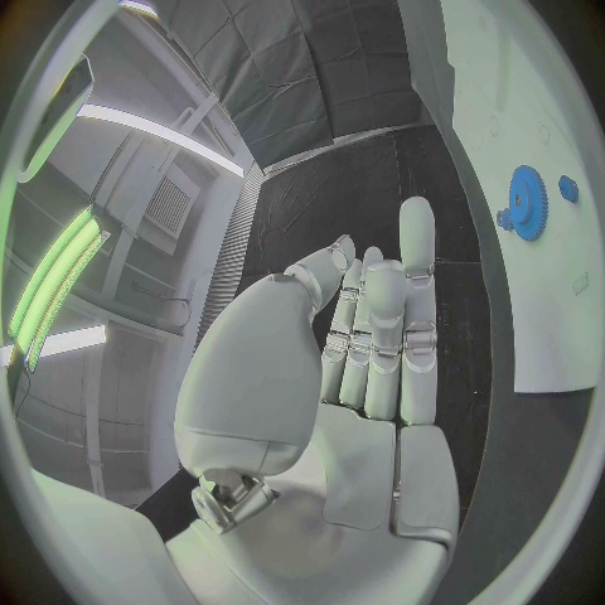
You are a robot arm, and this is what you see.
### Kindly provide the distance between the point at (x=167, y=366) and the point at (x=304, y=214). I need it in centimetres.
181 centimetres

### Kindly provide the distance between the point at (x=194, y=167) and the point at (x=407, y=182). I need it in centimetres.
233 centimetres

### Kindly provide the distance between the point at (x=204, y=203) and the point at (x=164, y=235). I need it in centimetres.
59 centimetres

